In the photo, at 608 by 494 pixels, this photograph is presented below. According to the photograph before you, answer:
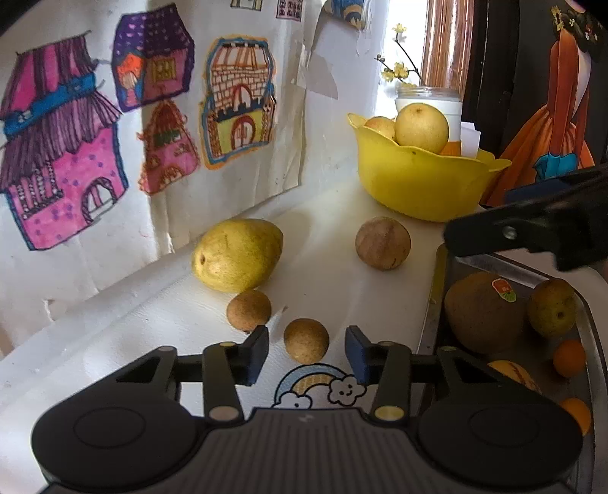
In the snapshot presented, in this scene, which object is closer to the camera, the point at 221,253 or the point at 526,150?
the point at 221,253

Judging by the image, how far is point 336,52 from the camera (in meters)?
0.267

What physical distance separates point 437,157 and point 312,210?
152 mm

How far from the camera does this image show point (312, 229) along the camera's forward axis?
288mm

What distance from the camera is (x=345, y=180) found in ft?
1.320

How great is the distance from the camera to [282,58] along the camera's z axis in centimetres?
19.9

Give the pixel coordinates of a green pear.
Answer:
(552, 307)

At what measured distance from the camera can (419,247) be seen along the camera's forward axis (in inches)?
10.98

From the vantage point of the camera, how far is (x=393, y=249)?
22.9 centimetres

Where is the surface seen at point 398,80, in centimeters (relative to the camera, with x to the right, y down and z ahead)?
(12.7, -25.3, 31.5)

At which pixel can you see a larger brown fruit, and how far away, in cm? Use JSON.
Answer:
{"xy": [383, 243], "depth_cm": 22.9}

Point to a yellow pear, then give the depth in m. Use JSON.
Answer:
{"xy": [238, 254], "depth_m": 0.178}

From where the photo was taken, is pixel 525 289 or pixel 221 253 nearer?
pixel 221 253

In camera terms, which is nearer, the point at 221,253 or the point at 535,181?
the point at 221,253

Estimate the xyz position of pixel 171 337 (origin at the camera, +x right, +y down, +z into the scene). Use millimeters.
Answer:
(-89, 49, 167)

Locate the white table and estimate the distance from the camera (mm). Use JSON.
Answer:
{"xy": [334, 274], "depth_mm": 236}

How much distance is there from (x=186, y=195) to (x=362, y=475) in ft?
0.627

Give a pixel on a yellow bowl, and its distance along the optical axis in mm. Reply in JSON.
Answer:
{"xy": [418, 182], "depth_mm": 273}

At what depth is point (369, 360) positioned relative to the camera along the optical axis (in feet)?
0.333

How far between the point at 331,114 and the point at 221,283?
25.7 cm

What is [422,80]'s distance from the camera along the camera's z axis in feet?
1.162

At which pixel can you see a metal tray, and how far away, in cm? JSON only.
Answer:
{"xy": [433, 315], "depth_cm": 18.6}

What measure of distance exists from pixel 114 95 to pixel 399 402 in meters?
0.186
